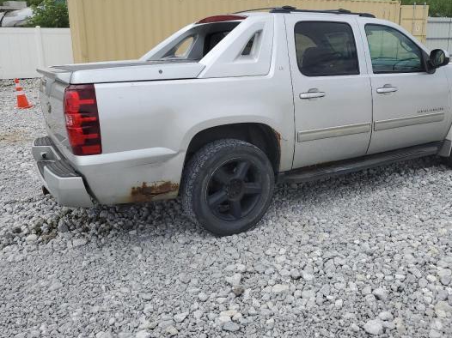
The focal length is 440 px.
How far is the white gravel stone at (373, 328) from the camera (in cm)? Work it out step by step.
Edge pixels: (363, 327), (383, 327)
Real size ~ 11.4 cm
Size in the image = 383 - 363 = 20 px
Distance from the camera = focal length * real size / size in the image = 440 * 11.4 / 20 = 250.8 cm
